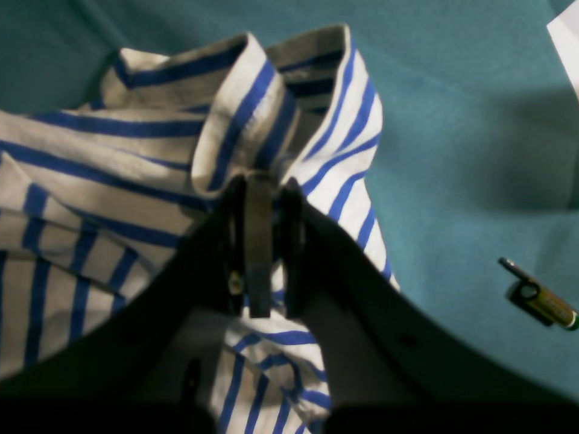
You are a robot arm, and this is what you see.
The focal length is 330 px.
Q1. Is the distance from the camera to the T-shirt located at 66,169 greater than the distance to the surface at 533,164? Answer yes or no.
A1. no

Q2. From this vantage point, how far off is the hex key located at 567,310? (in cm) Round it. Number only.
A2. 23

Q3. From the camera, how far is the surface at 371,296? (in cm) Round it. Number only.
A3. 7

